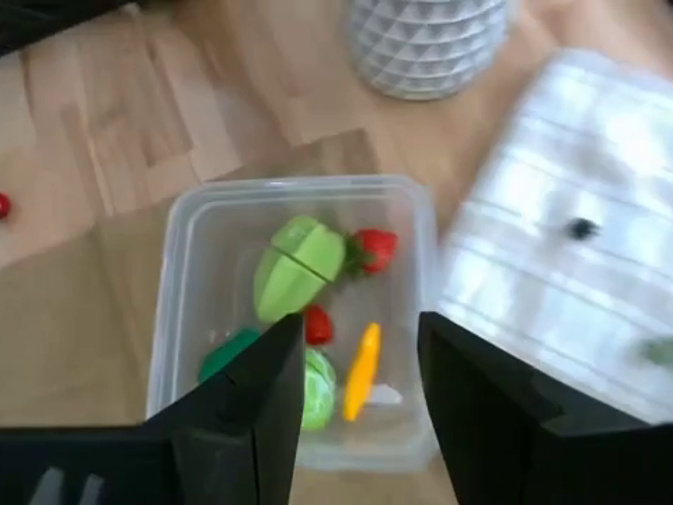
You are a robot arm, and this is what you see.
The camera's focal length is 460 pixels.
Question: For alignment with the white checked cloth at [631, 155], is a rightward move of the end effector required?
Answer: Yes

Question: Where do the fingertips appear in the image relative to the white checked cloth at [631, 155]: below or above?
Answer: Below

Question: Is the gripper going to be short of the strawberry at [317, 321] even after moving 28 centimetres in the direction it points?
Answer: No

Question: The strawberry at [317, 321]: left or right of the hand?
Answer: Left

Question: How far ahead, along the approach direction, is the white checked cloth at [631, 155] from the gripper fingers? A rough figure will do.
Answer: Roughly 23 centimetres

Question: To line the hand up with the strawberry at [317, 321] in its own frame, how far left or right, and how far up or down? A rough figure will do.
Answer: Left 2 centimetres / down 10 centimetres

